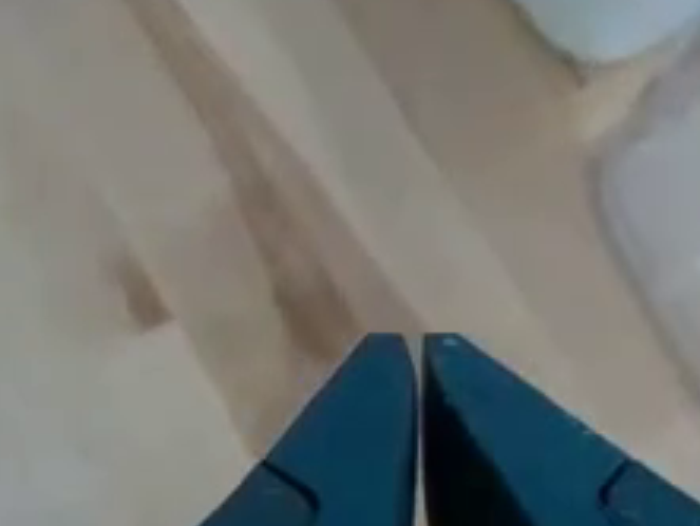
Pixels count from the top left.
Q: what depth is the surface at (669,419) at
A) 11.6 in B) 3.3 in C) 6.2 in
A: A
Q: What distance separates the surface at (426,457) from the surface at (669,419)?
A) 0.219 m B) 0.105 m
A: A
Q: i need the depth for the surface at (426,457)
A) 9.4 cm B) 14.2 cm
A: A
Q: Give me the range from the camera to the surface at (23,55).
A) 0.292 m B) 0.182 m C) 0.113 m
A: A
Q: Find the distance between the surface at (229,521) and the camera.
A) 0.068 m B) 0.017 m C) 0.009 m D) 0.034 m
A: A
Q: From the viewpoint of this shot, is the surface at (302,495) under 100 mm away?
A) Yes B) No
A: A
